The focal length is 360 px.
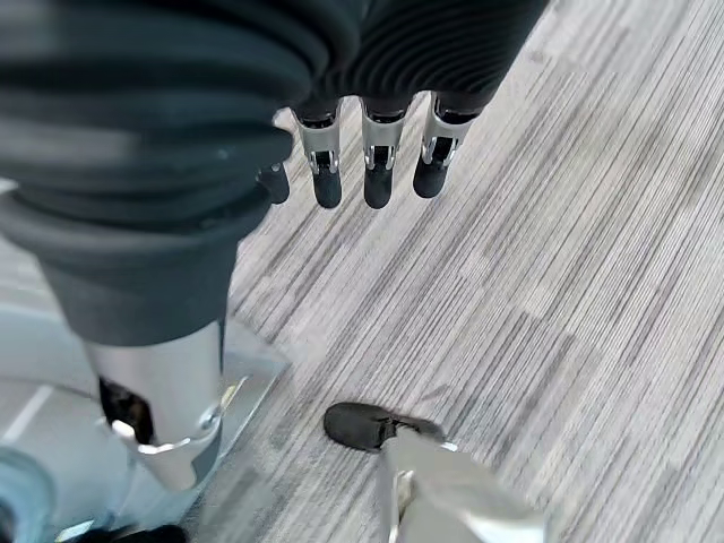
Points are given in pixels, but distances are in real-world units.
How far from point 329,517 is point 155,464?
20.76 inches

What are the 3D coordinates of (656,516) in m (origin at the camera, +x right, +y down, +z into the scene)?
(0.397, 0.291, 0.449)

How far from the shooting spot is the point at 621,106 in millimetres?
578

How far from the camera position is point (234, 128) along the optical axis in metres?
0.06

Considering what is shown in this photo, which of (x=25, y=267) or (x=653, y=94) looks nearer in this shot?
(x=25, y=267)

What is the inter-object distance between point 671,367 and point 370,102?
597mm

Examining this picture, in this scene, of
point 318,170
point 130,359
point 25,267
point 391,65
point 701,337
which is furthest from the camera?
point 701,337

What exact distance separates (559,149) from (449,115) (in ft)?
1.90

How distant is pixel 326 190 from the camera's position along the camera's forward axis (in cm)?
17.9

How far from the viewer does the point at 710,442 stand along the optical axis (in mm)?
452

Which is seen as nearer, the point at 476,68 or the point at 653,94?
the point at 476,68

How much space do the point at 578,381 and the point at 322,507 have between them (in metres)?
0.41

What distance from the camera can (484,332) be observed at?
53.8 centimetres

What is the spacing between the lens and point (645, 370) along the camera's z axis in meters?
0.49

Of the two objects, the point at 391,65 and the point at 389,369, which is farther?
the point at 389,369

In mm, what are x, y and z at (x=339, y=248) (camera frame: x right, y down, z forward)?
(-9, -70, 624)

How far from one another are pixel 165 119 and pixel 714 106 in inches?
32.46

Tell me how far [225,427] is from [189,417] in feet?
1.59

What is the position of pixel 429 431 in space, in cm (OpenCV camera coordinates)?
(12.2, 20.9, 52.0)

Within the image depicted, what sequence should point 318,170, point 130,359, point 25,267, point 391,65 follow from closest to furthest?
point 130,359
point 391,65
point 318,170
point 25,267

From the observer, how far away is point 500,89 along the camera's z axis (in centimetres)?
63.4

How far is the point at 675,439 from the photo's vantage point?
1.522 feet

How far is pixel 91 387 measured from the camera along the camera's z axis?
288mm
